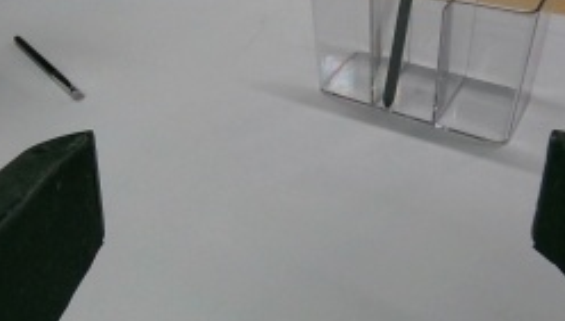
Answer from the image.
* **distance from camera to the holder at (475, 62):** 0.260 meters
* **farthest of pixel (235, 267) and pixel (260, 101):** pixel (260, 101)
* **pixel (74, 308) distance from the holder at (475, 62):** 0.238 meters
